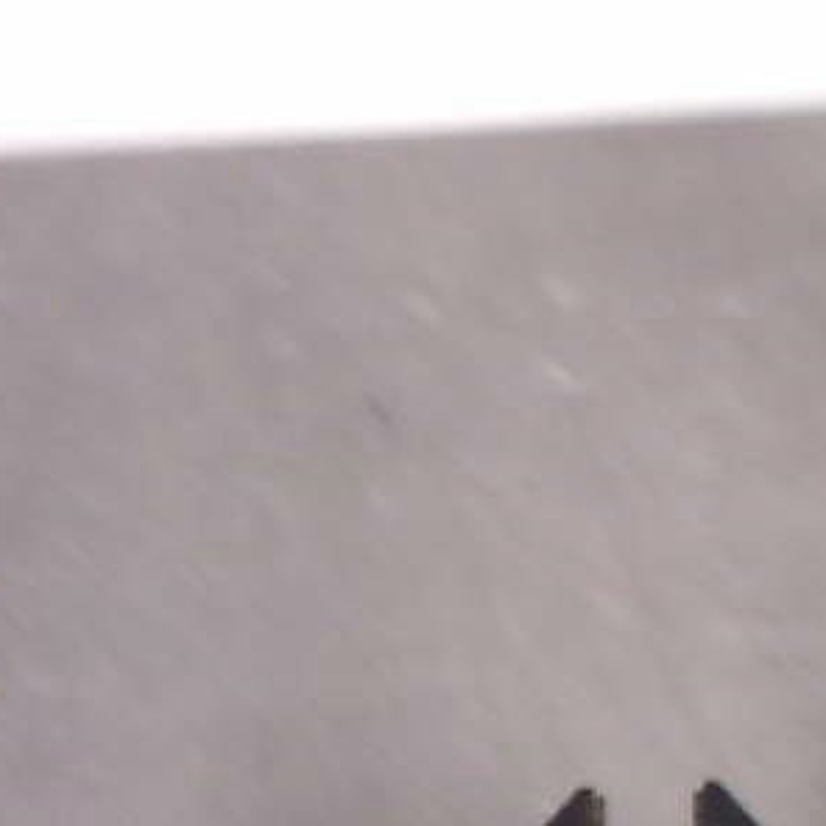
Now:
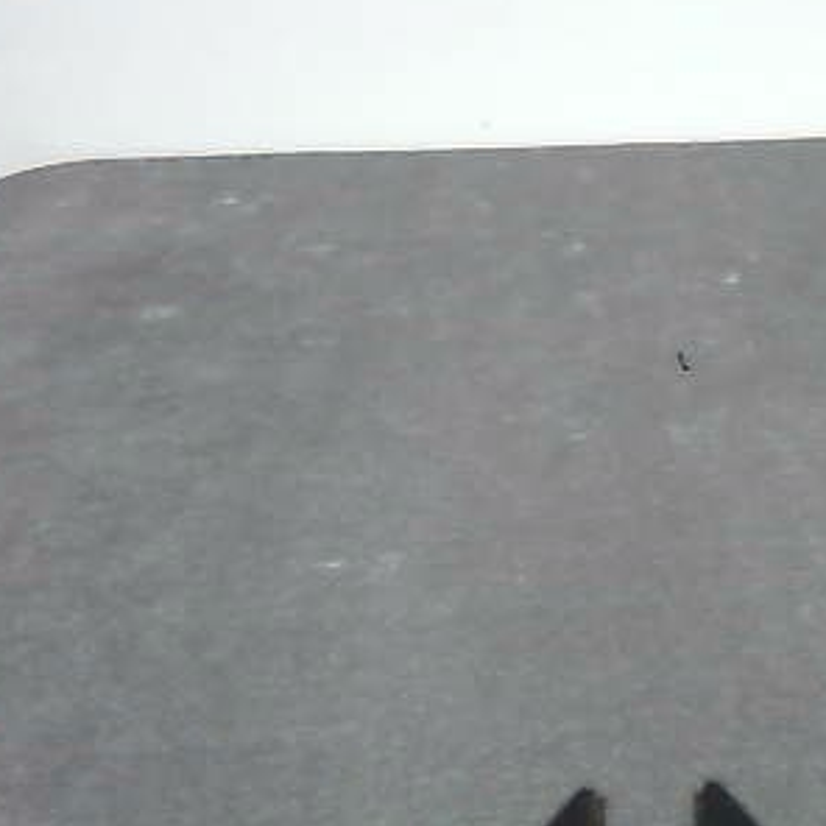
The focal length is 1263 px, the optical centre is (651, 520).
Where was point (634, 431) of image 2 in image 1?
[339, 499]
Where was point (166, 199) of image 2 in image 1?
out of view
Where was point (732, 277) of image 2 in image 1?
[426, 308]
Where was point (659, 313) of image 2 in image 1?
[357, 356]
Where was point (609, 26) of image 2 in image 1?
[284, 22]
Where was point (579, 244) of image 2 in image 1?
[272, 270]
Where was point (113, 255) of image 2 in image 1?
out of view
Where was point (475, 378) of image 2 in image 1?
[177, 446]
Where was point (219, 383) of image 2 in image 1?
out of view
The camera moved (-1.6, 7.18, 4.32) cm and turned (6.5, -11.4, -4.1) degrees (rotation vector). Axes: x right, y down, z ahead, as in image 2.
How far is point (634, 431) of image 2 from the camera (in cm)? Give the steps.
In image 1: (339, 499)
Lens distortion: small
Without the rotation = (339, 499) rotated by (-6.5, 11.4, 4.1) degrees = (593, 629)
Disparity in y = 629 − 431 = 198 px
Pixels from centre = 629 − 520 = 109 px
Depth = (focal length × move down − pixels from centre × move ahead) ÷ disparity = (1263 × 7.18 − 109 × 4.32) ÷ 198 = (9068.34 − 470.88) ÷ 198 = 8597.46 ÷ 198 = 43.4 cm
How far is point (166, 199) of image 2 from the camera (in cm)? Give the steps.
In image 1: out of view, so can't triangulate
Depth ≈ 63.8 cm
